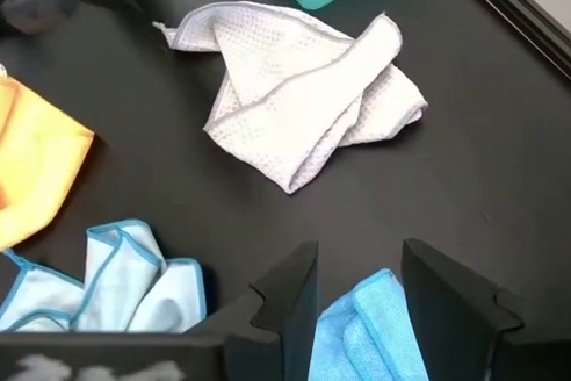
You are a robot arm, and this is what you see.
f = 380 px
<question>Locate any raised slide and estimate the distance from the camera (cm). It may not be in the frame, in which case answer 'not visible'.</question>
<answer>not visible</answer>
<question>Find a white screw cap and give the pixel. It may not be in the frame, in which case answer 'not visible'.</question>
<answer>not visible</answer>
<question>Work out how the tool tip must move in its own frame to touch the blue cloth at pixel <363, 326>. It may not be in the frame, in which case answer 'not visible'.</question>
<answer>right 2.2 cm, down 15.2 cm, forward 14.7 cm</answer>
